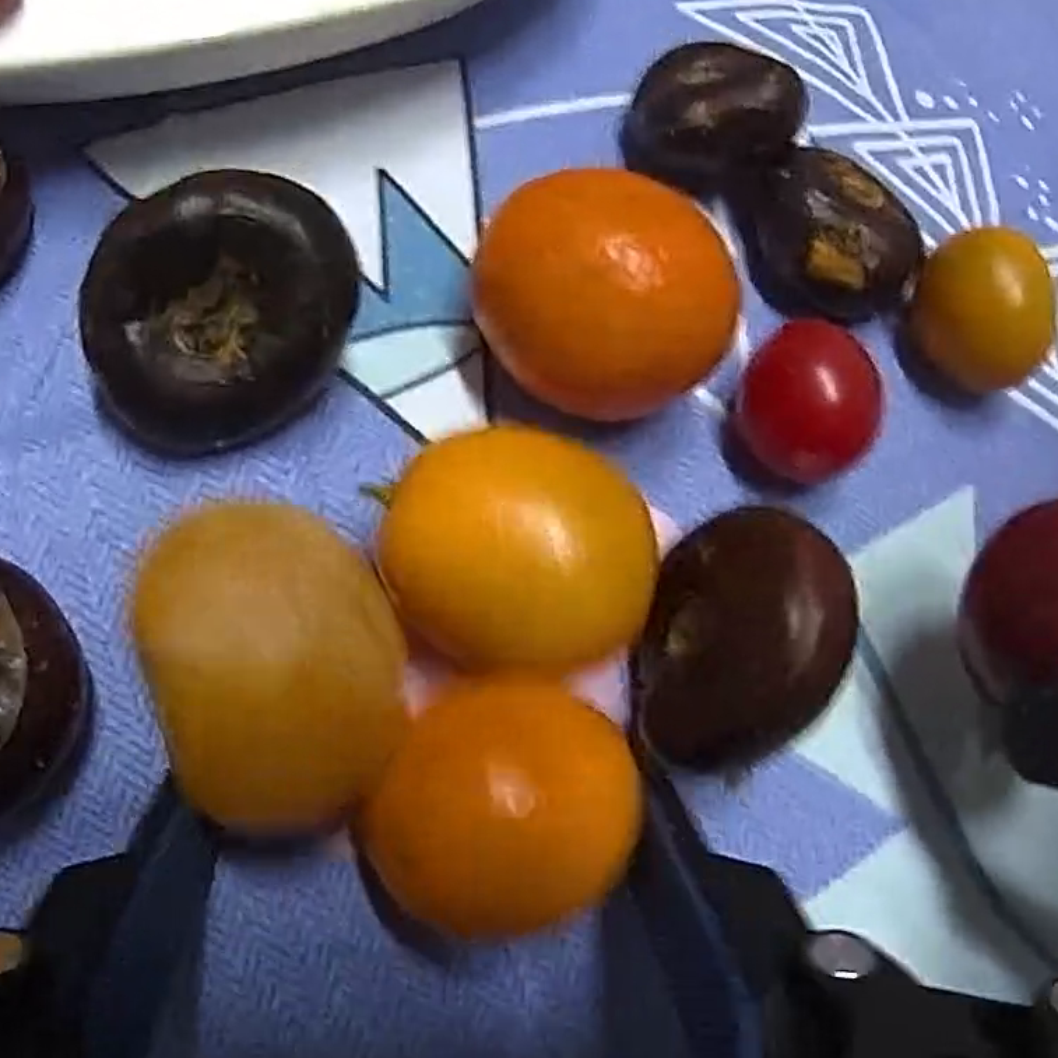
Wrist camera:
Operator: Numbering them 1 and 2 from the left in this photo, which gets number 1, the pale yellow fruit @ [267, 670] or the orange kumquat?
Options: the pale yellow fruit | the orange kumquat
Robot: the pale yellow fruit
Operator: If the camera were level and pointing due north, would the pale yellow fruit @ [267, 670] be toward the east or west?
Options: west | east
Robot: west
